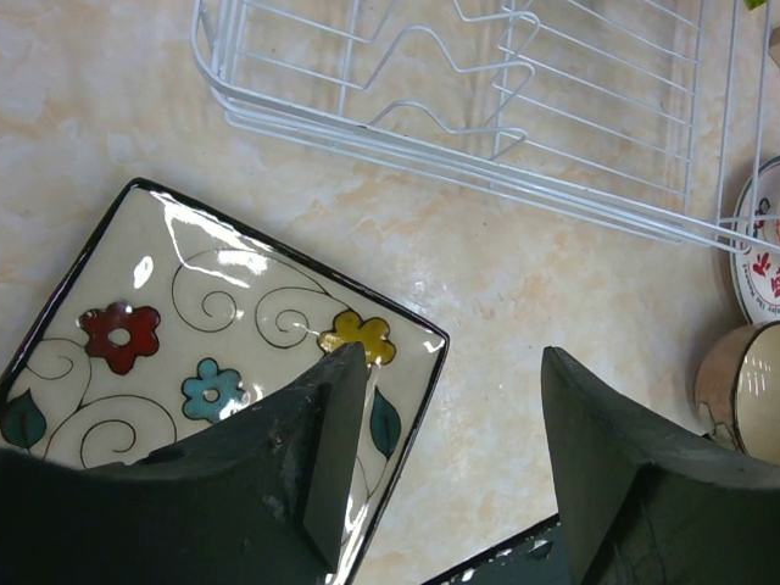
<question>Someone directly behind the camera, looking where it looks, wants to face the tan bowl near column 762, row 377. Should they turn right or left?</question>
<answer>Right</answer>
<question>For someone behind the camera facing the same way, is the tan bowl near column 762, row 377 on their left-hand side?</question>
<answer>No</answer>
